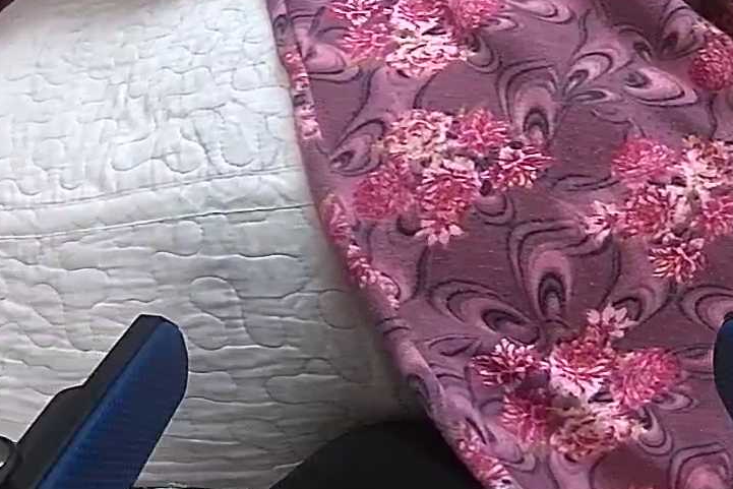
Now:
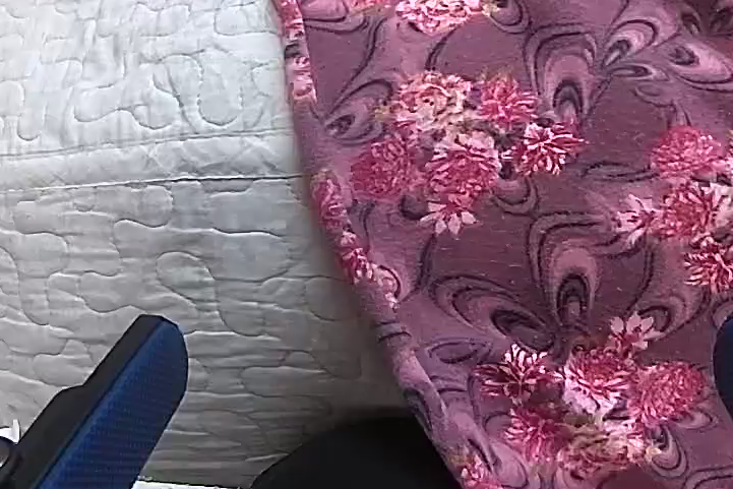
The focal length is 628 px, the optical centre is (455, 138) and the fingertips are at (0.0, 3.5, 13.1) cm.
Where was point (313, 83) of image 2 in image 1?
[318, 126]
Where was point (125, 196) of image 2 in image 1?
[160, 231]
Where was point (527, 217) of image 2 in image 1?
[506, 226]
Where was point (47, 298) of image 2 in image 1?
[91, 326]
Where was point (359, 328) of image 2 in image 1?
[368, 334]
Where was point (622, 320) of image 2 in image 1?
[598, 312]
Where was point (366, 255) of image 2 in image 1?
[369, 264]
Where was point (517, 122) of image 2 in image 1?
[493, 146]
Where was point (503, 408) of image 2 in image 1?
[498, 395]
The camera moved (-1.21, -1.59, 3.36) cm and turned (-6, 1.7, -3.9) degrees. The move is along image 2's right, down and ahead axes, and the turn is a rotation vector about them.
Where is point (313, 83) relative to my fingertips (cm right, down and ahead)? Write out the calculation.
Same point in image 1: (318, 126)
Lens distortion: small
With the camera's turn undone = (318, 126) rotated by (6, -1.7, 3.9) degrees = (301, 49)
Shift in y = 49 - 83 = -34 px
Pixels from centre = 49 - 138 = -89 px
Depth = (focal length * move down - pixels from centre * move ahead) / shift = (628 * (-1.59) - (-89) * 3.36) / (-34) = (-998.52 - (-299.04)) / (-34) = -699.48 / (-34) = 20.6 cm
Right of the camera = (x - centre x) * depth / focal length = (313 - 455) * 20.6 / 628 = -4.7 cm
Down from the camera = (y - centre y) * depth / focal length = (83 - 138) * 20.6 / 628 = -1.8 cm
Offset = (right, down, depth) - fingertips = (-4.7, -1.8, 20.6) - (0.0, 3.5, 13.1) = (-4.7, -5.3, 7.5) cm
Would closing now pinch that exact spot? no
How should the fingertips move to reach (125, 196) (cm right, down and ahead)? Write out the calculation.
Same point in image 1: (160, 231)
Lens distortion: noticeable, but triangulation still works here
With the camera's turn undone = (160, 231) rotated by (6, -1.7, 3.9) degrees = (136, 145)
Shift in y = 145 - 196 = -51 px
Pixels from centre = 145 - 138 = 7 px
Depth = (focal length * move down - pixels from centre * move ahead) / shift = (628 * (-1.59) - 7 * 3.36) / (-51) = (-998.52 - 23.52) / (-51) = -1022.04 / (-51) = 20.0 cm
Right of the camera ~ -11.7 cm
Down from the camera ~ 2.1 cm
Offset = (right, down, depth) - fingertips = (-11.7, 2.1, 20.0) - (0.0, 3.5, 13.1) = (-11.7, -1.4, 6.9) cm
Would closing now pinch that exact spot? no
